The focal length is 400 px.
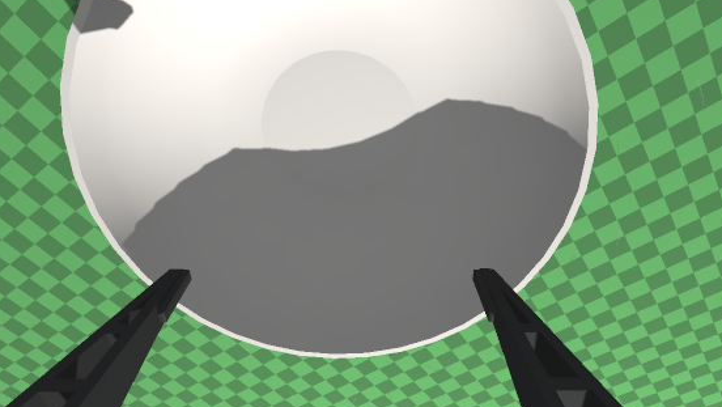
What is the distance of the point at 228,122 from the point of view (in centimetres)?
19.4

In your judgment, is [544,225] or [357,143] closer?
[544,225]

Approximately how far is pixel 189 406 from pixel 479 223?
265 millimetres

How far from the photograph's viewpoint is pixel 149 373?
0.294 metres

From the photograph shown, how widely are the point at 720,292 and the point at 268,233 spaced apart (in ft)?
0.921

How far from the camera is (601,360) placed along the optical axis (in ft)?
0.934

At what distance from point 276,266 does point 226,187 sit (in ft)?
0.159

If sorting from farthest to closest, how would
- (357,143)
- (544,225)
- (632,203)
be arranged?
(632,203) → (357,143) → (544,225)

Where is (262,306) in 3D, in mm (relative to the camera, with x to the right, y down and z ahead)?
(-50, 52, 205)

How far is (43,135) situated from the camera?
0.205 m

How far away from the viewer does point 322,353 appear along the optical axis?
19.6cm

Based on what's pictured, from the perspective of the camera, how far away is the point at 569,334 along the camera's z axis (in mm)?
272

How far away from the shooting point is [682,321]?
26.6 centimetres

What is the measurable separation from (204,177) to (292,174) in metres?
0.043

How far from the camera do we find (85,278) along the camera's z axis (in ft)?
0.823

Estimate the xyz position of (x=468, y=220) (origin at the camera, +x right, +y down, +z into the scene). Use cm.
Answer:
(5.4, 0.8, 20.2)

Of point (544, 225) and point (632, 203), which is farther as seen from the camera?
point (632, 203)
